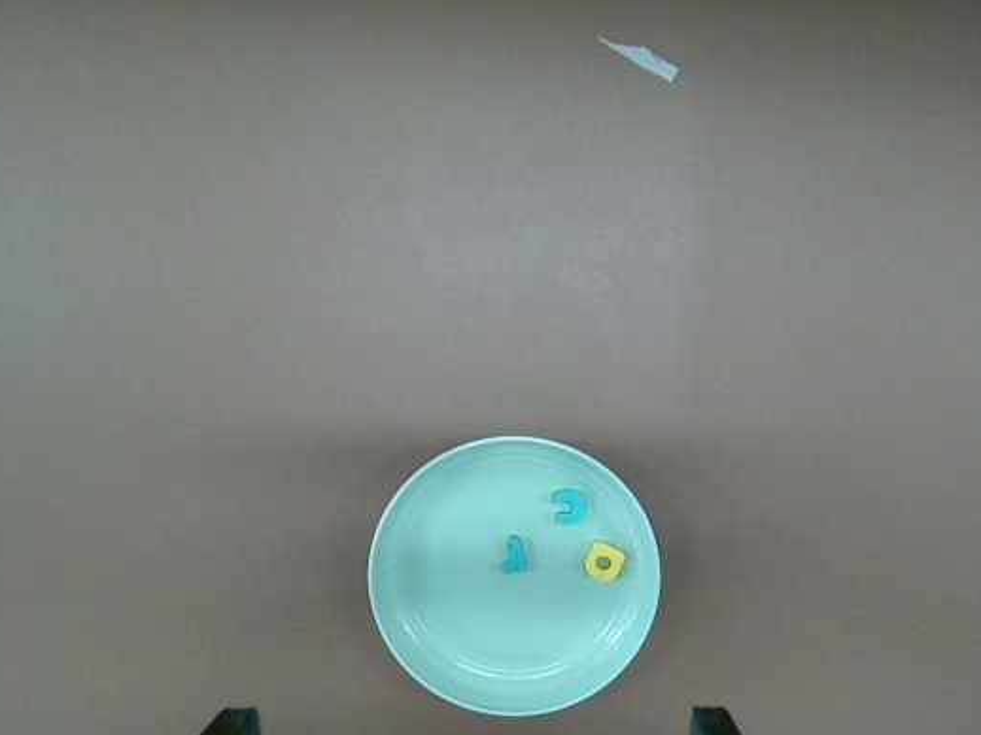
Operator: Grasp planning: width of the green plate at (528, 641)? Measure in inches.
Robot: 7.7
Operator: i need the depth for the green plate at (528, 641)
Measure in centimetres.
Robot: 52.0
